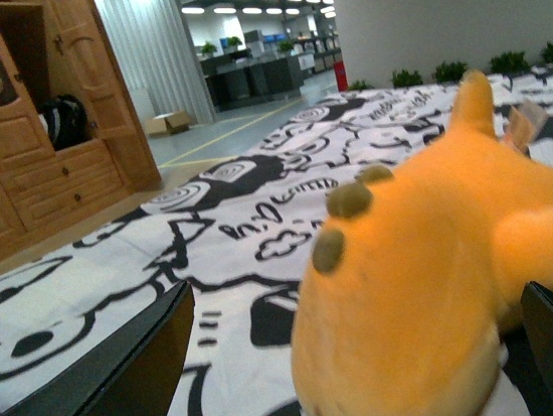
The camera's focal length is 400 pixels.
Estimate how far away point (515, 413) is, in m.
0.19
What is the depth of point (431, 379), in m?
0.16
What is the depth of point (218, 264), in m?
0.43
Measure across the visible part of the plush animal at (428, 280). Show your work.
True span: about 10.8 cm
Endpoints: (335, 189), (500, 350)
Span in the image = sqrt((500 - 335)^2 + (350 - 189)^2) = 231 px
